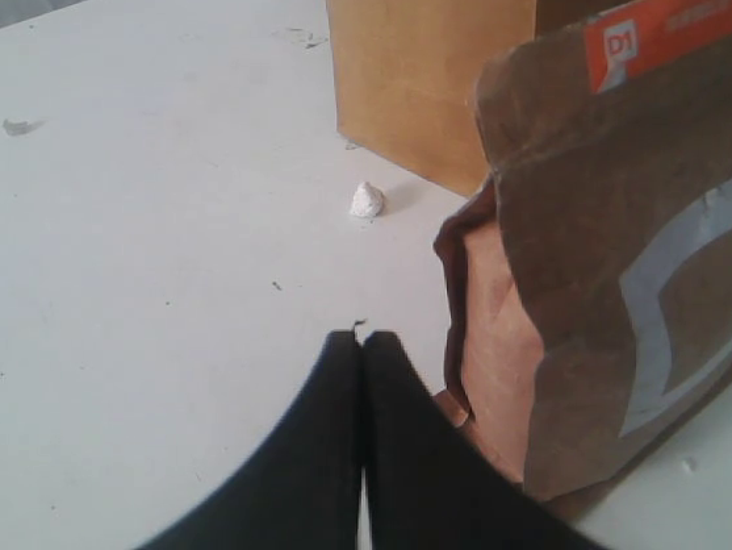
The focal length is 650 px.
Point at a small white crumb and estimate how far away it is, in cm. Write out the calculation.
Position in the image: (368, 201)
Edges: (353, 196), (383, 206)
Size in the image = sqrt((383 - 353)^2 + (206 - 196)^2) = 32 px
Real size ≈ 1.7 cm
Depth = focal length * real size / size in the image = 650 * 1.7 / 32 = 34.5 cm
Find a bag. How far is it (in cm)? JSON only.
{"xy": [610, 259], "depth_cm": 16.1}
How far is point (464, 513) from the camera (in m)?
0.065
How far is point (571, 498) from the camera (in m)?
0.231
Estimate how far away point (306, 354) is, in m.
0.294
